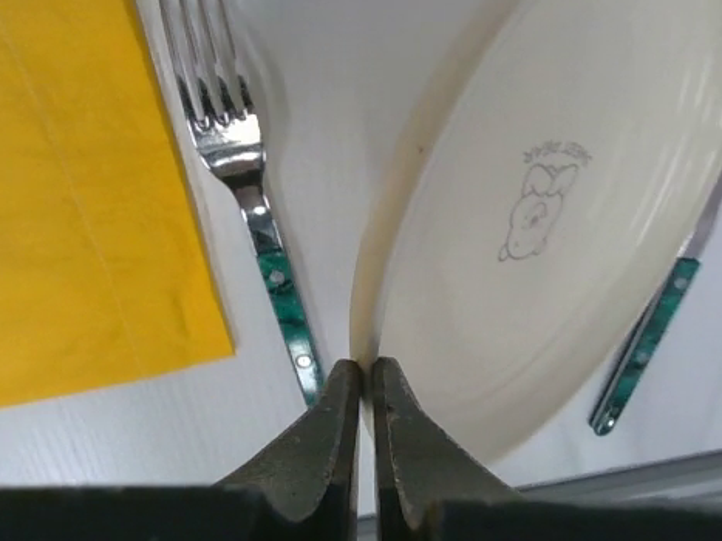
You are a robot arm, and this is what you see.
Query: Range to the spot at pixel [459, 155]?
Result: 16.0 centimetres
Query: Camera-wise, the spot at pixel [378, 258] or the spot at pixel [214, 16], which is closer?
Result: the spot at pixel [378, 258]
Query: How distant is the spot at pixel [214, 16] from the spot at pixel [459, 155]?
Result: 10.7 centimetres
